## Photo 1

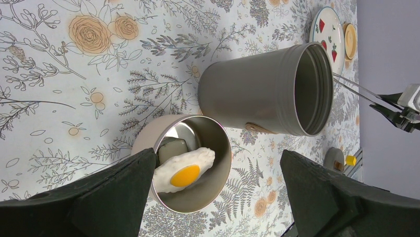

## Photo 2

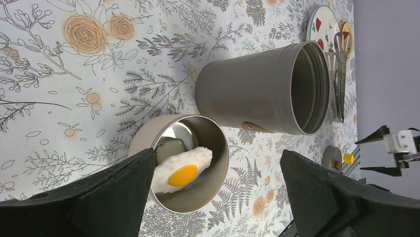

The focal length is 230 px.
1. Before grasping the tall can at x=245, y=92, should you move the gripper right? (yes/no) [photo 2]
yes
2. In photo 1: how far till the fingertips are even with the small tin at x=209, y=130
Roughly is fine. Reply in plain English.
I'd say 11 cm.
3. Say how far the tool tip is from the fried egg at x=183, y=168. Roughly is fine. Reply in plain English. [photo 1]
The gap is 13 cm.
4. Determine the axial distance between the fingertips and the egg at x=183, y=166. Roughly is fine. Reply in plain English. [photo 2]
5 cm.
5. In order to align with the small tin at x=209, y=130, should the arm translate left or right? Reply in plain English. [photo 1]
Left, no doubt.
